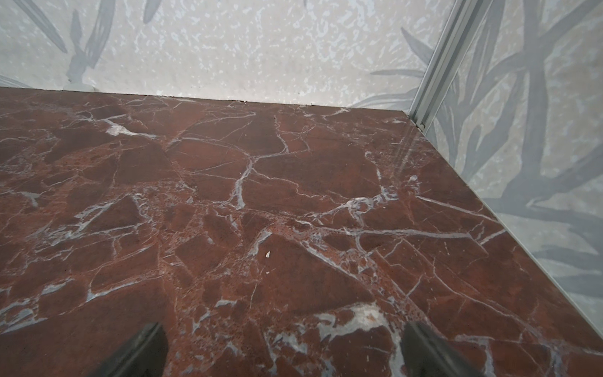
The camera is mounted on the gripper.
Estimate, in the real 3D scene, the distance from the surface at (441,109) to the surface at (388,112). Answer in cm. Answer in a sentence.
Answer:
The distance of the surface at (441,109) from the surface at (388,112) is about 10.5 centimeters.
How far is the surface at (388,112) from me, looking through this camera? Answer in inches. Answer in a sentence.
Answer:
The z-distance from the camera to the surface at (388,112) is 17.7 inches.
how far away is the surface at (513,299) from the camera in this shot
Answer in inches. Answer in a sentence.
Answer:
Seen from the camera, the surface at (513,299) lies at a depth of 8.6 inches.
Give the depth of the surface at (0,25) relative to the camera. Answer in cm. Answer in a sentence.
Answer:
Measured from the camera, the surface at (0,25) is 33.1 centimeters away.
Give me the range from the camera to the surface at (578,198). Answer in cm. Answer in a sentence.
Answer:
Seen from the camera, the surface at (578,198) lies at a depth of 28.3 centimeters.
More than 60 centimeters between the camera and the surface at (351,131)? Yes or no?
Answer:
No.
